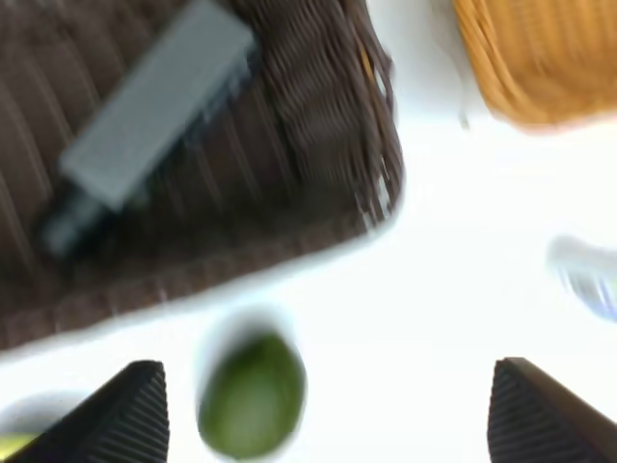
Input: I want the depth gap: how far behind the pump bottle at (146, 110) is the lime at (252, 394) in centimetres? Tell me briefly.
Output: That's about 4.8 cm.
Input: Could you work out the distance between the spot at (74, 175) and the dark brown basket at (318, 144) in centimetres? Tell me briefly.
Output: The distance is about 11.7 cm.
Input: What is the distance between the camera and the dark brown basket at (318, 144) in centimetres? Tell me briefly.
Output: Around 30.0 cm.
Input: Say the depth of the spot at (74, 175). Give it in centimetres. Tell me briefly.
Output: Estimated at 25.9 cm.
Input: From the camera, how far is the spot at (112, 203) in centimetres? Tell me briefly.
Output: It's roughly 26.1 cm from the lens.
